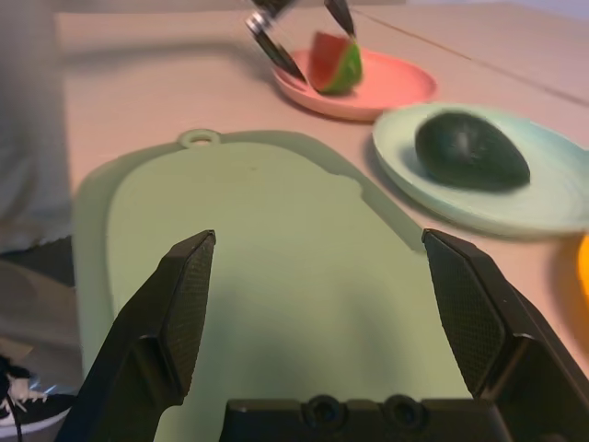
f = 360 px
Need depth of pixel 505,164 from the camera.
27.2 cm

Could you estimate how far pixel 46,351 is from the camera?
39.7 cm

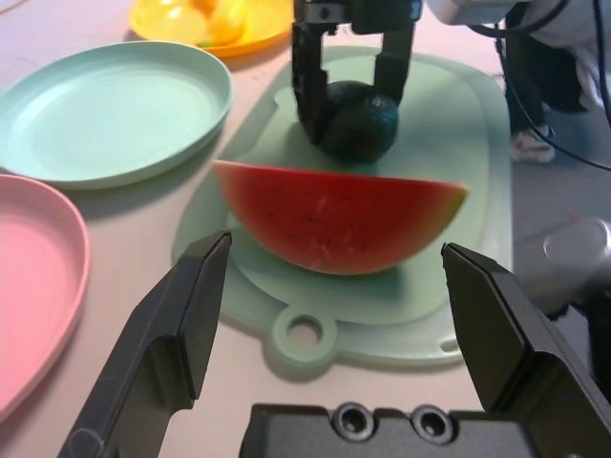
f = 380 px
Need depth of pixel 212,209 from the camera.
27.1 cm

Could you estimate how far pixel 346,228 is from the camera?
19.8 cm

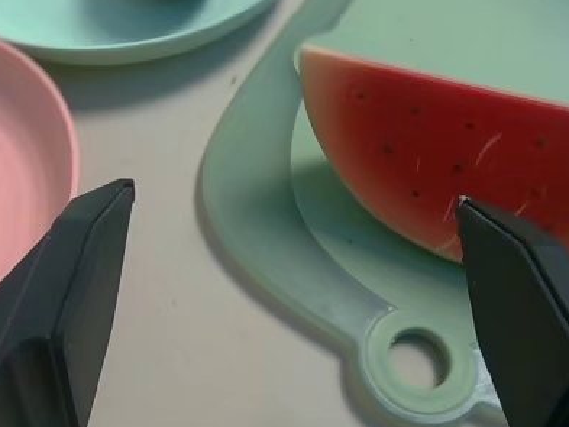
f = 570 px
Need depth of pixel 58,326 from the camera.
7.9 cm

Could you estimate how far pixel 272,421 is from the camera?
18.4 cm

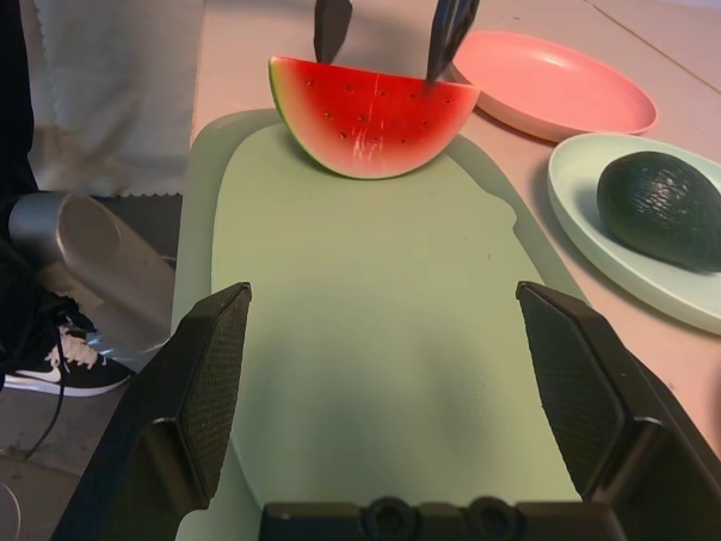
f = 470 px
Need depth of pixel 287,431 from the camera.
18.9 cm

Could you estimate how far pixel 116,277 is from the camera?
44.6 cm

